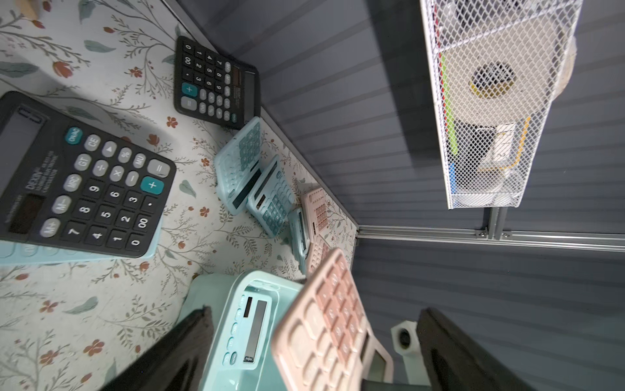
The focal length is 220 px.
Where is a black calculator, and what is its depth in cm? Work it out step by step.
Location: (85, 186)
Opposite edges: (71, 248), (89, 125)
Span in pixels = √((89 − 71)² + (248 − 125)²) = 124 px
Actual span ≈ 11.9 cm
Depth = focal length × actual span / span in pixels = 220 × 11.9 / 124 = 21.1 cm
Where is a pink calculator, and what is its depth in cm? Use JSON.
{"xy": [328, 352], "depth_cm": 16.2}
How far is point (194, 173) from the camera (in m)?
0.367
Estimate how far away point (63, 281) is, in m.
0.243
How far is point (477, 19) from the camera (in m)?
0.199
